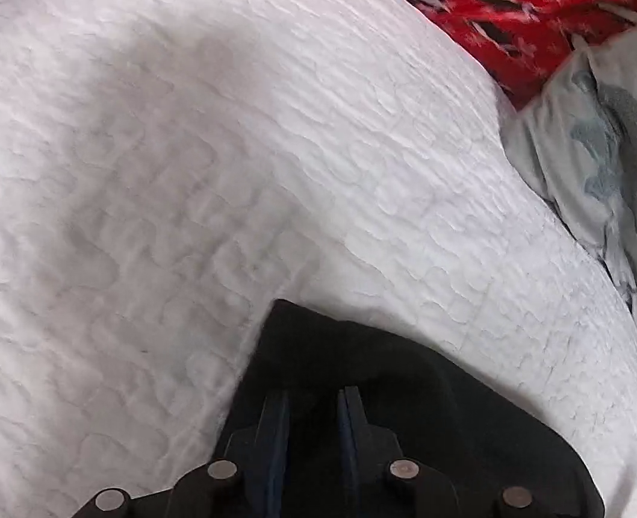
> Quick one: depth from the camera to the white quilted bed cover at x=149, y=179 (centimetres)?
14.0
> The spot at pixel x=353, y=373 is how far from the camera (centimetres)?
14.7
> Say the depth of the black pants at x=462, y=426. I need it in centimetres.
15.7
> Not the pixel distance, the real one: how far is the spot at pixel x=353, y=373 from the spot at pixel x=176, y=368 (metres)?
0.071
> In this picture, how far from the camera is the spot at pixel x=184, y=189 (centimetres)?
14.5
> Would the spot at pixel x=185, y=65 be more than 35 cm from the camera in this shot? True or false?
False.
